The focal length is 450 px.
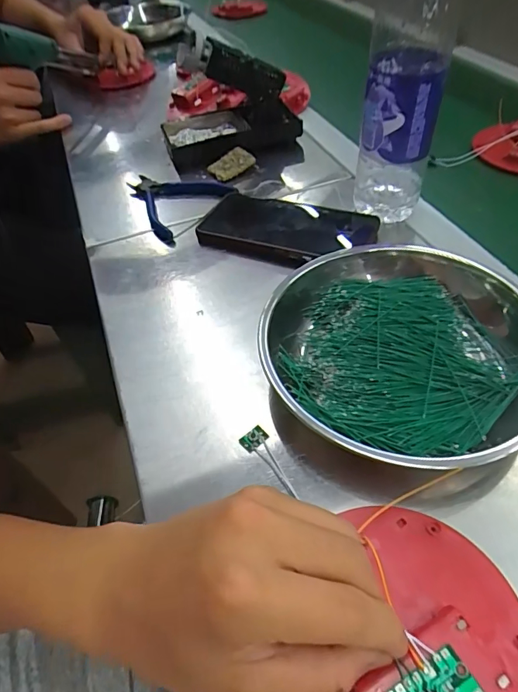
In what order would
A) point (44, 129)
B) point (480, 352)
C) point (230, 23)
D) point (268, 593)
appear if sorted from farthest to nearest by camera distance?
point (230, 23) → point (44, 129) → point (480, 352) → point (268, 593)

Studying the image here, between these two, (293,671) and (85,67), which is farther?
(85,67)

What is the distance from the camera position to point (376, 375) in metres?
0.286

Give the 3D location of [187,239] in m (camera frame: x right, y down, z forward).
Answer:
(-0.071, -0.106, 0.446)

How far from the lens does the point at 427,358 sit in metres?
0.295

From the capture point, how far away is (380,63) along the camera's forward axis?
382mm

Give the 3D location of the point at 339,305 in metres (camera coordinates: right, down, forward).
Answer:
(0.062, -0.031, 0.341)

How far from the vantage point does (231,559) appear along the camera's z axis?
160 mm

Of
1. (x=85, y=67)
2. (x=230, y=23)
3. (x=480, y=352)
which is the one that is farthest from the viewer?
(x=230, y=23)

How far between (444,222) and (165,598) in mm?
413

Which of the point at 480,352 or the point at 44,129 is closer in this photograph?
the point at 480,352

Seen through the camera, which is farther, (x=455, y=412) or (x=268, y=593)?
(x=455, y=412)

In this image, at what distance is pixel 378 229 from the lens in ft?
1.432

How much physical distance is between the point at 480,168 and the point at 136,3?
40.64 inches

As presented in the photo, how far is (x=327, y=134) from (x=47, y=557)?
2.143 ft

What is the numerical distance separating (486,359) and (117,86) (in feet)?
2.447

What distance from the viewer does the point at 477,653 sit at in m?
0.189

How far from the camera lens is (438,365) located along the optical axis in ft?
0.960

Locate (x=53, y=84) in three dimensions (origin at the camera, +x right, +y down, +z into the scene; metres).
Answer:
(-0.324, -0.412, 0.710)

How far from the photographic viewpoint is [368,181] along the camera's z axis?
45.4cm

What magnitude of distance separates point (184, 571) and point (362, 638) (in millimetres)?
70

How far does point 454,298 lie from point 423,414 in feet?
0.385

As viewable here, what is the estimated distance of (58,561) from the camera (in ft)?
0.719
